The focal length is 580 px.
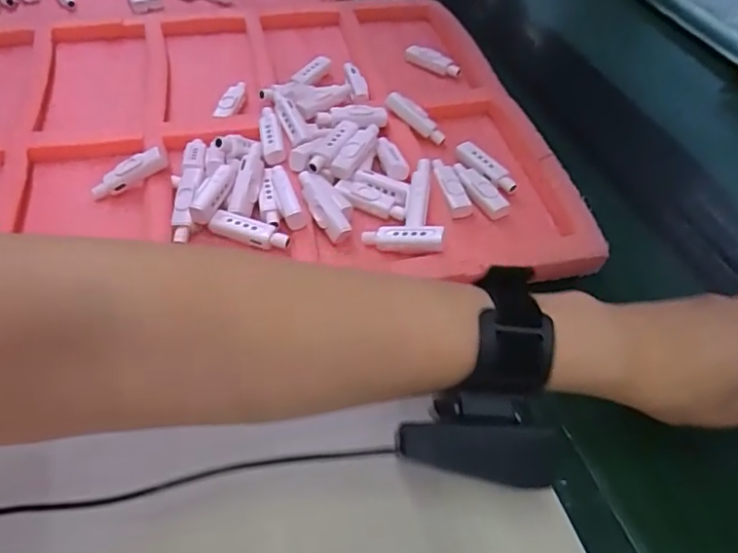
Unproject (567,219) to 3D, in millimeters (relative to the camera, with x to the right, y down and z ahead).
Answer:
(140, -40, 407)

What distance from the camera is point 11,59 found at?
20.94 inches

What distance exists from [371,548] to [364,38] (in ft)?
1.671

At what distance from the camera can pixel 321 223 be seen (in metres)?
0.395

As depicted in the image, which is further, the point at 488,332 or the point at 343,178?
the point at 343,178

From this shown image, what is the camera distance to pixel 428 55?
1.793ft

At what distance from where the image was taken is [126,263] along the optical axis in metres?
0.199

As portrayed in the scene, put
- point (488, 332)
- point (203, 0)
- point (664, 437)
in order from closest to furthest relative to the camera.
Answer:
1. point (488, 332)
2. point (664, 437)
3. point (203, 0)

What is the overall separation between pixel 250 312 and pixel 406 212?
8.40 inches

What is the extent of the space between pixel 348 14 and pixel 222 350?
1.651 feet

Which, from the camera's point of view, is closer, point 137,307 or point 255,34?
point 137,307

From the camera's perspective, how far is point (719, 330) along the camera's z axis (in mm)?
274

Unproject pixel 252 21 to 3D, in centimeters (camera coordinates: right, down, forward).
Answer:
(-11.4, -24.9, 56.5)

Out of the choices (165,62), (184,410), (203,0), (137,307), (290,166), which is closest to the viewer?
(137,307)

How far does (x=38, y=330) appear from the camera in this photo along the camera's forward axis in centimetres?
17.7

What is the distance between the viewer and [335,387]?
227 mm

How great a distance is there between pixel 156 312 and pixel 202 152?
0.847 feet

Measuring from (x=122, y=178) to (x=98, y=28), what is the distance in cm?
22.7

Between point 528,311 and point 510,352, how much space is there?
21 millimetres

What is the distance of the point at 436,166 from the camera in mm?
439

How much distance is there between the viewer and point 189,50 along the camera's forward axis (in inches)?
21.78

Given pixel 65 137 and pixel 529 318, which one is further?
pixel 65 137

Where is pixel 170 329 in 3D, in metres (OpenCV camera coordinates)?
(-0.067, 0.018, 0.196)
